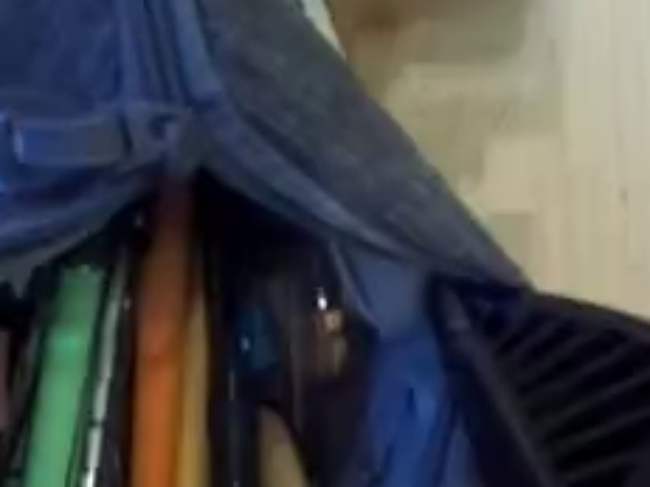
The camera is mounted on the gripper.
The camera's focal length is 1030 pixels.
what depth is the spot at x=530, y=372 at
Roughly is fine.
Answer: 15 cm.
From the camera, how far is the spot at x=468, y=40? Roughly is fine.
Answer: 25 cm.
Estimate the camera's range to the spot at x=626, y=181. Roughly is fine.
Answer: 27 cm.
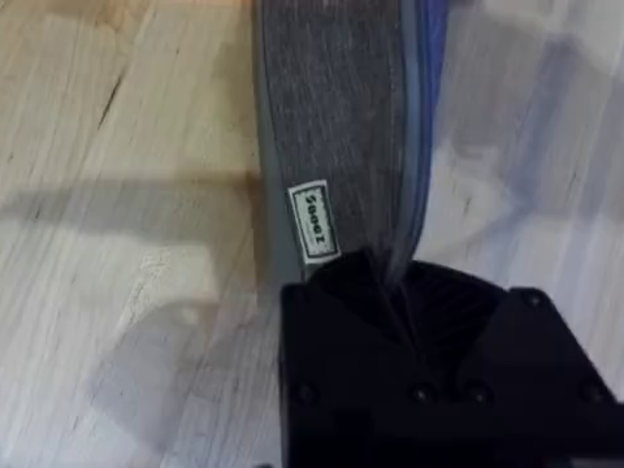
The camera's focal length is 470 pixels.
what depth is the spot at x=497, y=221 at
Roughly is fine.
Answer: 30 cm.
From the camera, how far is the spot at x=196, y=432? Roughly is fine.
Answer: 24 cm.
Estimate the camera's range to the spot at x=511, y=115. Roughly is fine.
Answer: 31 cm.
